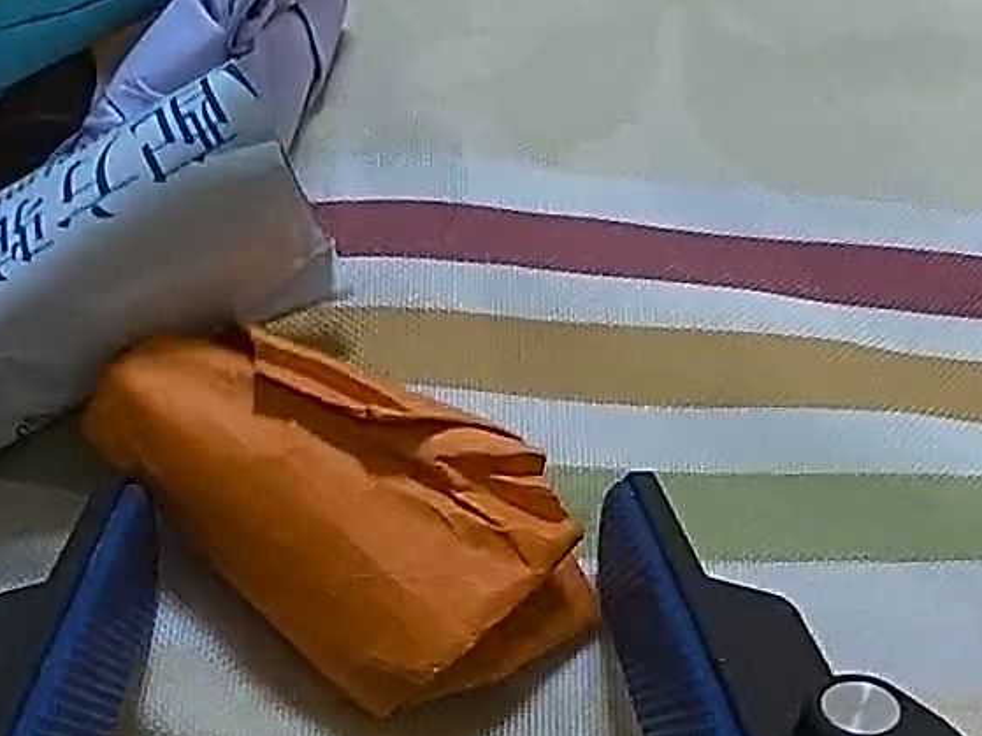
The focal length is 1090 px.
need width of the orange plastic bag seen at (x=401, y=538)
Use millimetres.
Approx. 30 mm.
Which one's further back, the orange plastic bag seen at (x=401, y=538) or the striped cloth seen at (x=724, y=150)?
The striped cloth.
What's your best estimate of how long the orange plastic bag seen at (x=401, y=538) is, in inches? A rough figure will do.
Approx. 2 in.
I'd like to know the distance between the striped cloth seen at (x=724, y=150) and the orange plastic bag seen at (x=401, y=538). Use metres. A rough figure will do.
Approx. 0.09 m.
